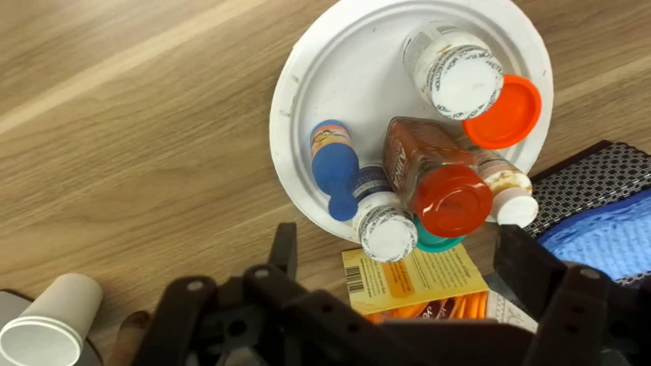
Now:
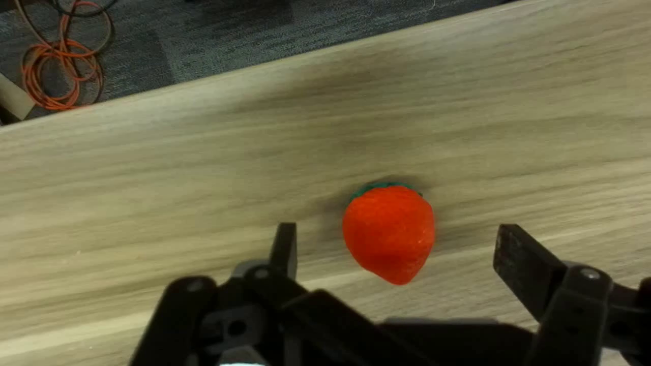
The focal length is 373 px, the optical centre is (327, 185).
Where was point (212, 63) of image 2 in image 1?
out of view
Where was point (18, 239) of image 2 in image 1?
out of view
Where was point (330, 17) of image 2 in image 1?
out of view
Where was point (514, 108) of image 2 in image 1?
out of view
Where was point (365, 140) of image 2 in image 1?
out of view
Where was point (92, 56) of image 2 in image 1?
out of view
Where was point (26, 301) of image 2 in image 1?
out of view
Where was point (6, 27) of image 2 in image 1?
out of view
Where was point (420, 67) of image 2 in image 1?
out of view
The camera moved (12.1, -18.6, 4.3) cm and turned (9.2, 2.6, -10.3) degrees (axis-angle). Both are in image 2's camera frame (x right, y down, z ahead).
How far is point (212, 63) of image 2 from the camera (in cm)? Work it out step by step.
In image 1: out of view, so can't triangulate
Depth by eye ~ 119.4 cm
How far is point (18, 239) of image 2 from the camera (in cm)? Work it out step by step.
In image 1: out of view, so can't triangulate
Depth by eye ~ 20.4 cm
